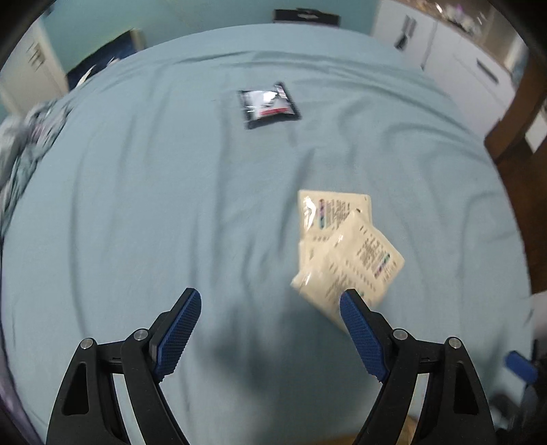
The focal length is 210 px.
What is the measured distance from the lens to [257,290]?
17.2 cm

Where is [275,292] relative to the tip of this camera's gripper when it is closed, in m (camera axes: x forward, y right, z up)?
(0.041, 0.004, -0.014)

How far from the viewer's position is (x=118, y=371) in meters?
0.06

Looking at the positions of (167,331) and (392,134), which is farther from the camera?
(392,134)

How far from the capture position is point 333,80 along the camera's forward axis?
275 millimetres

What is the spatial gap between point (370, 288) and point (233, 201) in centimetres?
14.2

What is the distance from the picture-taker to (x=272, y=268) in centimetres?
17.8

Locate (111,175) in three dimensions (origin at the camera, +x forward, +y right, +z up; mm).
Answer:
(210, -210, 77)

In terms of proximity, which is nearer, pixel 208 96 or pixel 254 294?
pixel 254 294

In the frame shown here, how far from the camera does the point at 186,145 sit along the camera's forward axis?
0.22 m

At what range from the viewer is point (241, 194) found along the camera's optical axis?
200 mm

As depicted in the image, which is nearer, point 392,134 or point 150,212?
point 150,212

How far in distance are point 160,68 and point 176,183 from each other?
14.07 inches

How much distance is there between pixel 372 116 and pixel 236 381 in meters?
0.36

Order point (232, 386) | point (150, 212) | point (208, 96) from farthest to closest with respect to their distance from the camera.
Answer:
1. point (208, 96)
2. point (150, 212)
3. point (232, 386)

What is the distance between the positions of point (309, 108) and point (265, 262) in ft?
0.69

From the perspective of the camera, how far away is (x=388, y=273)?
0.15 m

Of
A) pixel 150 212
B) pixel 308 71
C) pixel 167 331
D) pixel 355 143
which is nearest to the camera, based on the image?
pixel 167 331

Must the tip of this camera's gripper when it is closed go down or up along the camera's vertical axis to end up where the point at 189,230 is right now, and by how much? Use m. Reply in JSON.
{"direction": "up", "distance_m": 0.038}

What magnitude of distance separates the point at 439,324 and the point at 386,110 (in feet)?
1.01

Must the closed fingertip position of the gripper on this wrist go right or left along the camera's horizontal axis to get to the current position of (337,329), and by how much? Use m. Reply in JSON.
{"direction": "right", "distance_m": 0.057}

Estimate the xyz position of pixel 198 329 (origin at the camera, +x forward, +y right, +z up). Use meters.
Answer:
(0.160, -0.062, -0.081)

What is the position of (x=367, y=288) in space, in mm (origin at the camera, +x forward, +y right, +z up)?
(143, 71, -41)

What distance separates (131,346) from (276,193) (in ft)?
0.57

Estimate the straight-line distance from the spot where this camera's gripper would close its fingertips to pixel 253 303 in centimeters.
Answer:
4.7

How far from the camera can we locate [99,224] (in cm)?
18.8

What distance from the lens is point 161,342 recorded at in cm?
6.8
